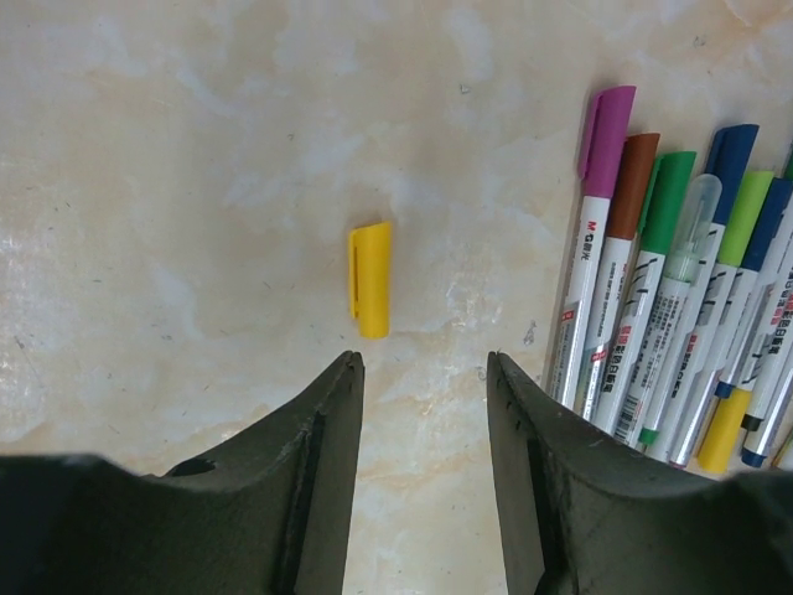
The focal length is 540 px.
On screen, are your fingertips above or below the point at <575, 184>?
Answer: below
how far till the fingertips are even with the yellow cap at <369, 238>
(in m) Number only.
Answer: 0.051
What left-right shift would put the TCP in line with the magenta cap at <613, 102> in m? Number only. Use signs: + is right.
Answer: 0.069
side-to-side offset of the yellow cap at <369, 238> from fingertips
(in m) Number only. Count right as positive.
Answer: -0.018
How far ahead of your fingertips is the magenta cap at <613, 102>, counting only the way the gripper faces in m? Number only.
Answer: 0.099
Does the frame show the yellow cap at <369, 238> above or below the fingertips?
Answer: above
